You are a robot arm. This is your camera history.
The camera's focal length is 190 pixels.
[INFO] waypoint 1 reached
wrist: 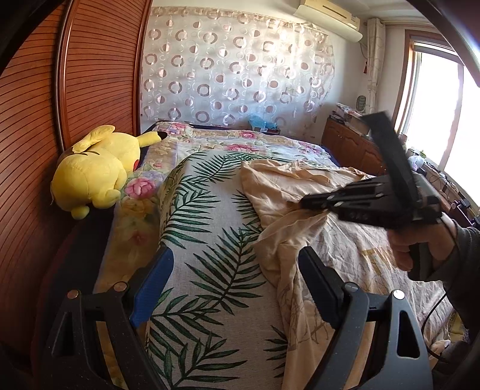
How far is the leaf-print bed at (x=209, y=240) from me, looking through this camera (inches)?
8
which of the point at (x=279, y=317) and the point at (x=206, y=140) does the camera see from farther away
point at (x=206, y=140)
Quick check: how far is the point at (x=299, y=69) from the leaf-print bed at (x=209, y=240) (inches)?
87
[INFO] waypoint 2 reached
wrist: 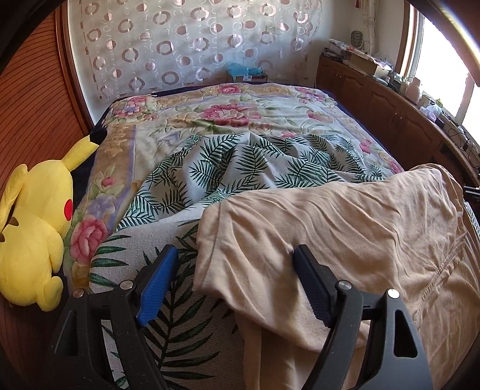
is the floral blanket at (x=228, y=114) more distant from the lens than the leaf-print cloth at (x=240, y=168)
Yes
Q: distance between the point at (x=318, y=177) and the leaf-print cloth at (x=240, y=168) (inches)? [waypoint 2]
7
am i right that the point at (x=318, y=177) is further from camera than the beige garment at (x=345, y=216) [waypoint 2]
Yes
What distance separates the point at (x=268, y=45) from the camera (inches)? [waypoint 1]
57
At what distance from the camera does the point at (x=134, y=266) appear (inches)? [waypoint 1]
15
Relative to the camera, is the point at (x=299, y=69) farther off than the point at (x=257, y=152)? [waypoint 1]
Yes
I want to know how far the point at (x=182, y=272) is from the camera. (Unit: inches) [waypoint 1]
7
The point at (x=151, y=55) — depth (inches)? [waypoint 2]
43
